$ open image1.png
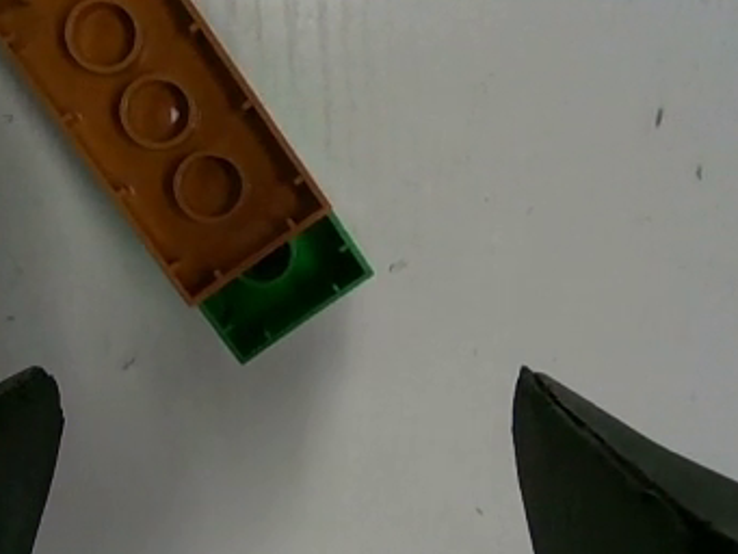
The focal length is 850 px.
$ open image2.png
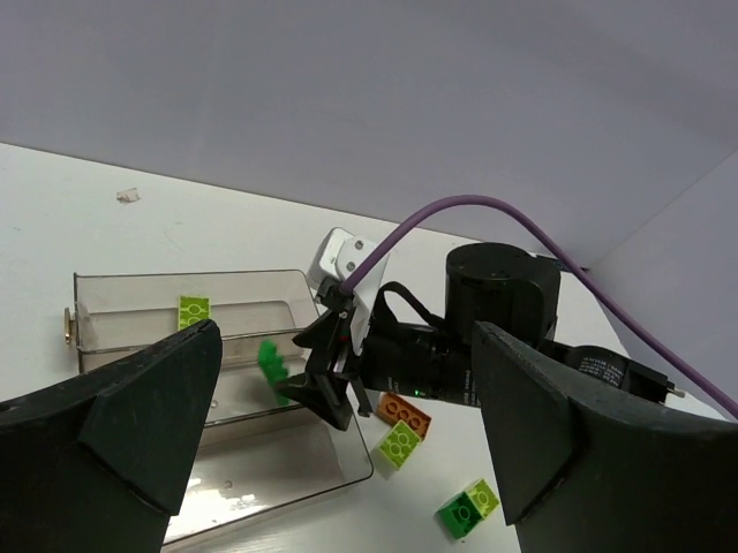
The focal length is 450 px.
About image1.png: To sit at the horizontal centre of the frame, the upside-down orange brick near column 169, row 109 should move right.
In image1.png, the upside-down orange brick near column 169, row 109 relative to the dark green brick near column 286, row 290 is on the left.
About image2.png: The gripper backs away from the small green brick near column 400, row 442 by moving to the left.
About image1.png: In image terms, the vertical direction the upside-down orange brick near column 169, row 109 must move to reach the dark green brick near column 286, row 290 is down.
